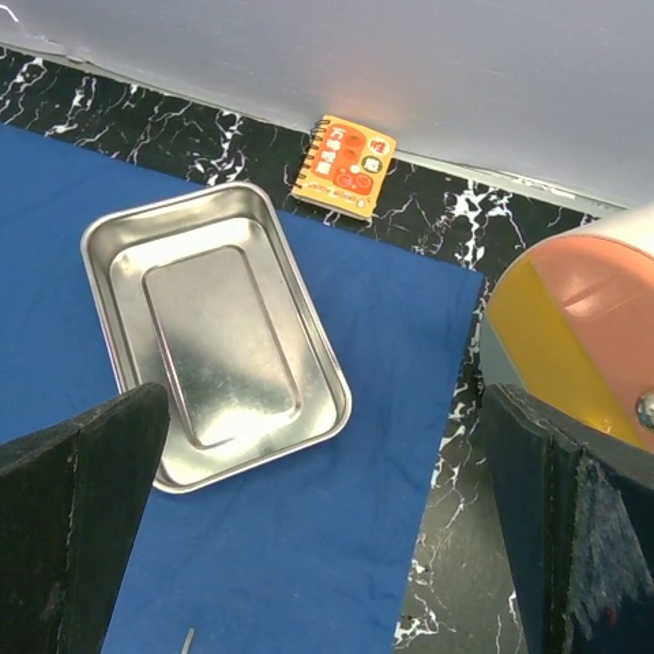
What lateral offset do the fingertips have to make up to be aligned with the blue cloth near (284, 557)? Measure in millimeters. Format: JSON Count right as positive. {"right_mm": -42}
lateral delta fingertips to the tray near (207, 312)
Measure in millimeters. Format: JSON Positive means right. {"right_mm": -114}
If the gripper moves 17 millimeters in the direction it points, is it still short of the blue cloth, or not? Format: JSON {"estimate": true}
